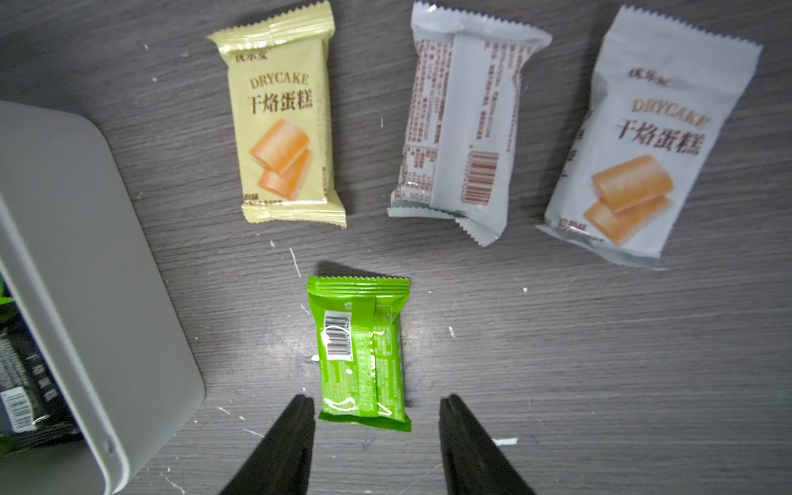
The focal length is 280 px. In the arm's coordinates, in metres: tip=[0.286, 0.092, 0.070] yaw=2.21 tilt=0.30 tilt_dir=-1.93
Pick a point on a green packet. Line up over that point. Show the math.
Green packet: at (356, 305)
Spot straight below the gripper: (405, 323)
Offset right in the image ≈ -0.026 m
Offset up in the image ≈ 0.012 m
Image right, in the arm's axes = (cos(yaw), sin(yaw)) = (cos(2.21), sin(2.21)) = (-0.597, 0.803)
Image up, in the arm's axes = (-sin(yaw), cos(yaw)) = (-0.803, -0.597)
Move = offset right * image right + offset up * image up = -0.026 * (-0.597, 0.803) + 0.012 * (-0.803, -0.597) = (0.006, -0.028) m
Goal = tip + move = (0.286, 0.092) + (0.006, -0.028) = (0.292, 0.064) m
Length of the move = sqrt(0.006^2 + (-0.028)^2) = 0.029 m
Lined up to begin with (within 0.02 m)? 0.029 >= 0.02, so no
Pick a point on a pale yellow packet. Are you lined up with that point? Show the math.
Pale yellow packet: at (273, 52)
Spot straight below the gripper: (405, 323)
Offset right in the image ≈ -0.059 m
Offset up in the image ≈ 0.122 m
Image right, in the arm's axes = (cos(yaw), sin(yaw)) = (cos(2.21), sin(2.21)) = (-0.597, 0.803)
Image up, in the arm's axes = (-sin(yaw), cos(yaw)) = (-0.803, -0.597)
Move = offset right * image right + offset up * image up = -0.059 * (-0.597, 0.803) + 0.122 * (-0.803, -0.597) = (-0.063, -0.120) m
Goal = tip + move = (0.286, 0.092) + (-0.063, -0.120) = (0.223, -0.028) m
Length of the move = sqrt((-0.063)^2 + (-0.120)^2) = 0.136 m
Lined up (within 0.02 m)? 0.136 >= 0.02, so no
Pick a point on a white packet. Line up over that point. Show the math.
White packet: at (672, 73)
Spot straight below the gripper: (405, 323)
Offset right in the image ≈ 0.103 m
Offset up in the image ≈ 0.109 m
Image right, in the arm's axes = (cos(yaw), sin(yaw)) = (cos(2.21), sin(2.21)) = (-0.597, 0.803)
Image up, in the arm's axes = (-sin(yaw), cos(yaw)) = (-0.803, -0.597)
Move = offset right * image right + offset up * image up = 0.103 * (-0.597, 0.803) + 0.109 * (-0.803, -0.597) = (-0.149, 0.018) m
Goal = tip + move = (0.286, 0.092) + (-0.149, 0.018) = (0.137, 0.110) m
Length of the move = sqrt((-0.149)^2 + 0.018^2) = 0.150 m
Lined up to begin with (within 0.02 m)? 0.150 >= 0.02, so no
